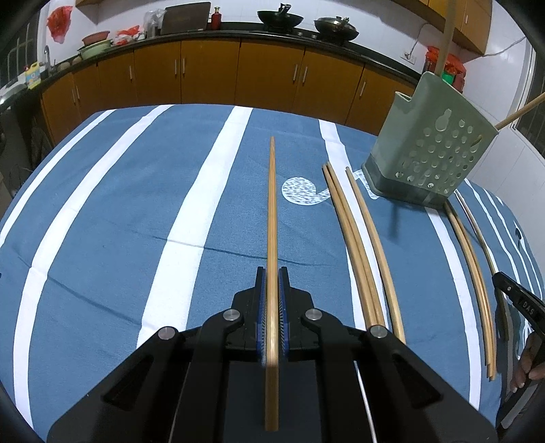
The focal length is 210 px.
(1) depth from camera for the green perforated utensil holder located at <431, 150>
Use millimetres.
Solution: around 151mm
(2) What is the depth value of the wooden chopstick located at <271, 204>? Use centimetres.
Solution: around 16cm
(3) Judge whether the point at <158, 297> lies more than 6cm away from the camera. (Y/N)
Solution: Y
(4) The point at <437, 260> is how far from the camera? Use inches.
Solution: around 6in
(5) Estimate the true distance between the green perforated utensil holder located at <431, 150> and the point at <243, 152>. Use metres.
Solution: around 0.19m
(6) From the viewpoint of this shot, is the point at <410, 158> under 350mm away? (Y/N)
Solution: Y
